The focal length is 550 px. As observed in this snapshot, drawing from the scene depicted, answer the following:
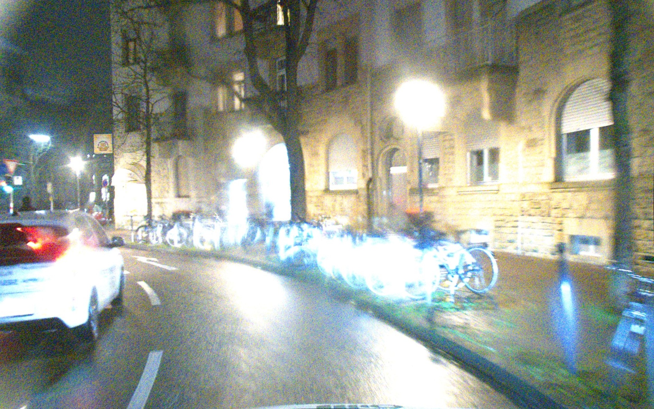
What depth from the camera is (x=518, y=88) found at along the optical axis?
13.5 metres

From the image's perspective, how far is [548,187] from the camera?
40.3 feet

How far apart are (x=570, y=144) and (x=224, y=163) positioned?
17527 mm

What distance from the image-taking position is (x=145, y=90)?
2948 cm

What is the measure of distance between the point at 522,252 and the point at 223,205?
16272mm

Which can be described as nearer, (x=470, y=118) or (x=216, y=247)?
(x=470, y=118)

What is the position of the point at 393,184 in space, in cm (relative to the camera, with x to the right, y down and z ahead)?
(207, -54, 1852)

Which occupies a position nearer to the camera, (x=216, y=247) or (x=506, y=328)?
(x=506, y=328)

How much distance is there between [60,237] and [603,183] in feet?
31.5

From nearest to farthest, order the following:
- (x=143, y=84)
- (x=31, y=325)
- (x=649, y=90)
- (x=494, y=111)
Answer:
(x=31, y=325) → (x=649, y=90) → (x=494, y=111) → (x=143, y=84)

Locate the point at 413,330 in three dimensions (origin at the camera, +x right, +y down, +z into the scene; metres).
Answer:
(1.01, 1.54, 6.89)

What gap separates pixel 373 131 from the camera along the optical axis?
1865cm

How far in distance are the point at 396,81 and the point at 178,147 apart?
1441 cm

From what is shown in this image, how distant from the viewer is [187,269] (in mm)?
13463

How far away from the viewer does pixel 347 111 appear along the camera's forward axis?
19739mm

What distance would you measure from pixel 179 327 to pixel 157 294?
273 centimetres

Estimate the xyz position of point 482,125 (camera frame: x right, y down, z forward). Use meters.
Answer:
(4.07, -1.95, 14.92)

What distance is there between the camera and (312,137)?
21638 millimetres

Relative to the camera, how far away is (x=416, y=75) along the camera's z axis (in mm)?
17034

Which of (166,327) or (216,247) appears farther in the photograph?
(216,247)

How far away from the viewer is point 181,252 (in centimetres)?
1794

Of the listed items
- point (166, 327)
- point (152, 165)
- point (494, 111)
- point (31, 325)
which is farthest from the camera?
point (152, 165)

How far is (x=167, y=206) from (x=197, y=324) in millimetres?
22561
